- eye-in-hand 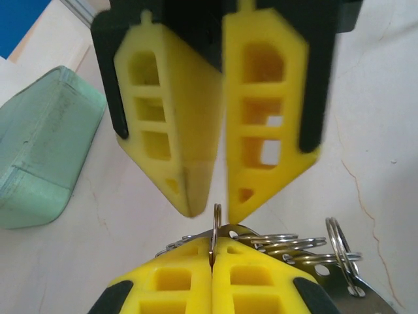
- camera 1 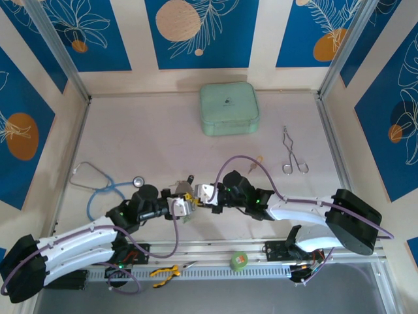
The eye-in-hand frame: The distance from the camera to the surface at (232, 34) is 61 millimeters.
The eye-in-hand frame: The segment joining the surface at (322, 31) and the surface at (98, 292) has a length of 298 millimeters.
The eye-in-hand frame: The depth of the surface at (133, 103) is 79 millimeters.
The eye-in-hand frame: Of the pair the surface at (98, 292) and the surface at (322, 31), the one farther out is the surface at (98, 292).
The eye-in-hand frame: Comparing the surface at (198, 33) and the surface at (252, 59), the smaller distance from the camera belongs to the surface at (252, 59).
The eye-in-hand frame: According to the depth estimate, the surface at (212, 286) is 61 millimeters from the camera.
